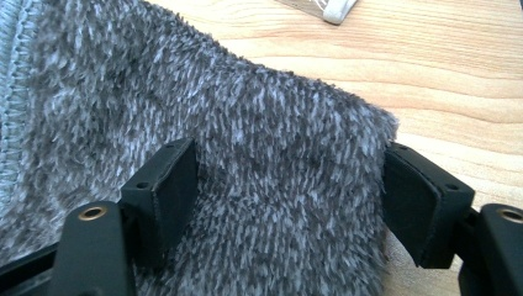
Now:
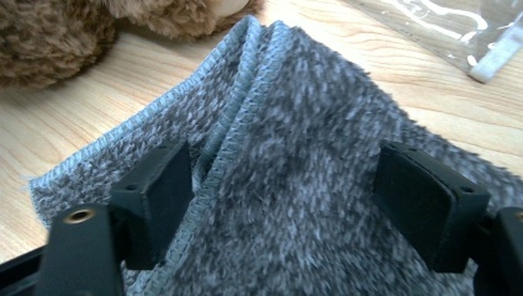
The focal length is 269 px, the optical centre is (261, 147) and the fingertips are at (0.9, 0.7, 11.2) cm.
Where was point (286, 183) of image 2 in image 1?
[107, 141]
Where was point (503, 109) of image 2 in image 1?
[356, 44]
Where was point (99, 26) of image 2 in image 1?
out of view
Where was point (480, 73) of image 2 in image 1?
[330, 14]
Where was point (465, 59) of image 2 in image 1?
[317, 5]
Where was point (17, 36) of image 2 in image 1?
out of view
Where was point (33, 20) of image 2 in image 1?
out of view
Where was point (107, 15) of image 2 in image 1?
out of view
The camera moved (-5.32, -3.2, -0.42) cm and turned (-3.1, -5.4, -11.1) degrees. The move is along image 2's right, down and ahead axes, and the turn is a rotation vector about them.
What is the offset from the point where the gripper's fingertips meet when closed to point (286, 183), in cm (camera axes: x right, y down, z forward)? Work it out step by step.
In image 1: (107, 141)
Lens distortion: small
With the camera's turn undone = (107, 141) rotated by (3.1, 5.4, 11.1) degrees = (143, 101)
Parallax in x = 143 - 286 = -143 px
Pixels from centre = 143 - 261 = -118 px
Depth = (focal length × move right - pixels from centre × move ahead) / parallax = (269 × (-5.32) - (-118) × (-0.42)) / (-143) = (-1431.08 - 49.56) / (-143) = -1480.64 / (-143) = 10.4 cm
Right of the camera = (x - centre x) × depth / focal length = (286 - 261) × 10.4 / 269 = 1.0 cm
Down from the camera = (y - centre y) × depth / focal length = (183 - 147) × 10.4 / 269 = 1.4 cm
From the fingertips = (right, down, depth) - fingertips = (1.0, 1.4, 10.4) - (0.9, 0.7, 11.2) = (0.1, 0.7, -0.8) cm
Between the fingers? yes
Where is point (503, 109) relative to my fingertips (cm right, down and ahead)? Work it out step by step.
In image 1: (356, 44)
Lens distortion: small
With the camera's turn undone = (356, 44) rotated by (3.1, 5.4, 11.1) degrees = (409, 46)
Parallax in x = 409 - 503 = -94 px
Pixels from centre = 409 - 261 = 148 px
Depth = (focal length × move right - pixels from centre × move ahead) / parallax = (269 × (-5.32) - 148 × (-0.42)) / (-94) = (-1431.08 - (-62.16)) / (-94) = -1368.92 / (-94) = 14.6 cm
Right of the camera ≈ 13.3 cm
Down from the camera ≈ -2.1 cm
From the fingertips = (right, down, depth) - fingertips = (13.3, -2.1, 14.6) - (0.9, 0.7, 11.2) = (12.4, -2.8, 3.4) cm
Between the fingers? no
